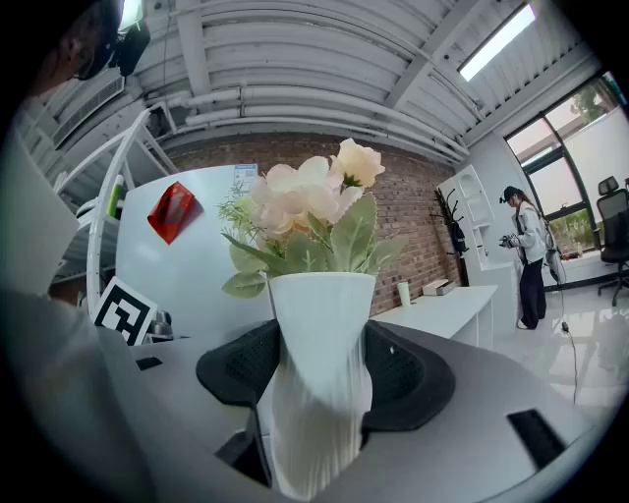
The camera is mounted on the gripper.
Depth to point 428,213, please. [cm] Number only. 147.5
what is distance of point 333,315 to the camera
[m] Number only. 0.075
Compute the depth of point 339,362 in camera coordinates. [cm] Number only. 7.2
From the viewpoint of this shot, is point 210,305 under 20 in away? Yes.
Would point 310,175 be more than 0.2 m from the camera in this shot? No.
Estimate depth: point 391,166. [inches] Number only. 57.9
